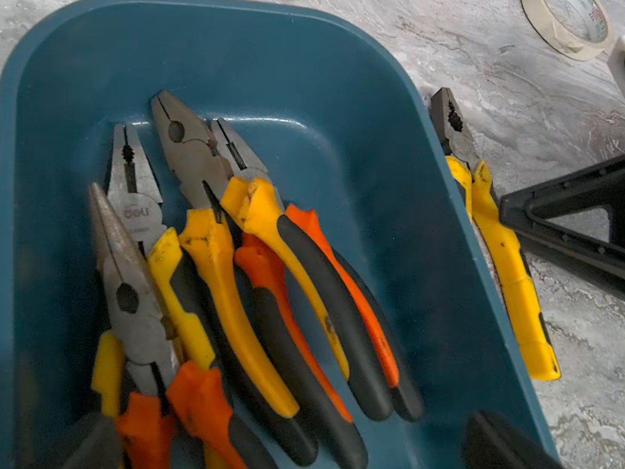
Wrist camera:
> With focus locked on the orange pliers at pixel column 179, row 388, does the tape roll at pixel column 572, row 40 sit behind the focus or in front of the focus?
behind the focus
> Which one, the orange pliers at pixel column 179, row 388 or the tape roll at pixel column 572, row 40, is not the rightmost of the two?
the orange pliers
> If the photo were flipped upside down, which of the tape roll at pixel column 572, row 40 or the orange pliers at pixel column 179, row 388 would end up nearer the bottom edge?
the tape roll
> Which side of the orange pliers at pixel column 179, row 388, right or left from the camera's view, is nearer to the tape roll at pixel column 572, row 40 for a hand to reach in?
right
